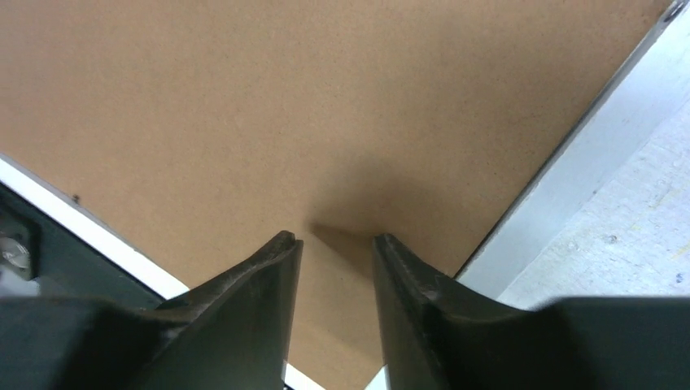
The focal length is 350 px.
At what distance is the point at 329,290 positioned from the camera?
0.573 ft

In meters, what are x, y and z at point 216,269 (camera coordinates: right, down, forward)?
(-0.070, 0.042, 0.196)

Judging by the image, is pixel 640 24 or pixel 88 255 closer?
pixel 640 24

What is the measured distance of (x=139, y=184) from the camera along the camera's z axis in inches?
7.66

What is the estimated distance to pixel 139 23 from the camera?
0.508 ft

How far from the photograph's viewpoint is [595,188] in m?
0.119

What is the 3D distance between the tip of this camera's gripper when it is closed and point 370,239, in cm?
1.6

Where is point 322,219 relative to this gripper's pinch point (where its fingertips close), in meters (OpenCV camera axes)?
(-0.006, -0.007, 0.010)

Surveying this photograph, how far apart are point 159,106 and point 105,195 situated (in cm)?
7.9

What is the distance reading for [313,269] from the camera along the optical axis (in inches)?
6.78

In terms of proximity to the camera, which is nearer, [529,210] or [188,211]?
[529,210]

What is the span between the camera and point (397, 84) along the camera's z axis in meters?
0.127

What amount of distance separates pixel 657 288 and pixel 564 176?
0.232 ft

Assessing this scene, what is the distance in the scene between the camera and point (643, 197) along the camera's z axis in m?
0.130

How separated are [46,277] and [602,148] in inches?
16.05

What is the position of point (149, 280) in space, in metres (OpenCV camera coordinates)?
(-0.143, 0.064, 0.259)

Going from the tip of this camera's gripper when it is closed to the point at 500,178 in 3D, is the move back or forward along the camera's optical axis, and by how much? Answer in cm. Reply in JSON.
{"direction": "back", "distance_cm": 2.2}

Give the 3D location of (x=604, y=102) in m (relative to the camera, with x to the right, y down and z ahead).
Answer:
(0.081, -0.028, 0.108)

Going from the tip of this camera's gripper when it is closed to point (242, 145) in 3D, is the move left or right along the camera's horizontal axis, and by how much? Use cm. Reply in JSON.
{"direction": "left", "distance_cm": 4.2}

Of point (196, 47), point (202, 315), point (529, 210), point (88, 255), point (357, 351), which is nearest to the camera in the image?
point (202, 315)

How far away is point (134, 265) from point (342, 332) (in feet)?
0.564

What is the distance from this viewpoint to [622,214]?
134mm

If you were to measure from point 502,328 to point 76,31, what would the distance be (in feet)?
0.712

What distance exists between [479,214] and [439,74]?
0.054 m

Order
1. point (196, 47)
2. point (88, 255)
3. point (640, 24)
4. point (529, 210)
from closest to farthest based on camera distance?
point (640, 24) → point (529, 210) → point (196, 47) → point (88, 255)

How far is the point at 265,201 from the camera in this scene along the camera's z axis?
0.548 feet

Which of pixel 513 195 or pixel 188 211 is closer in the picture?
pixel 513 195
